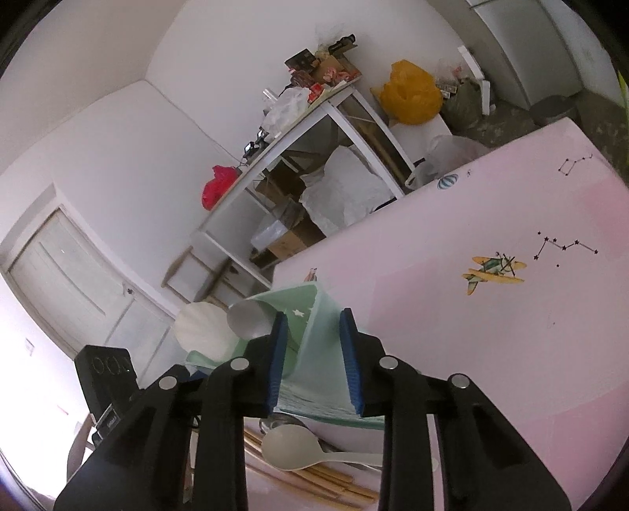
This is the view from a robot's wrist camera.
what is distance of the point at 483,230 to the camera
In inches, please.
8.9 in
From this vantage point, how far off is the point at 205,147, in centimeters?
226.4 cm
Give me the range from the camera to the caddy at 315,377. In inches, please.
4.2 in
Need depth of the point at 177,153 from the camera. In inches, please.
78.8 in
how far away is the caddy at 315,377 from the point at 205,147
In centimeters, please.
276.4 cm
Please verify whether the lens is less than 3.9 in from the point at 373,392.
yes
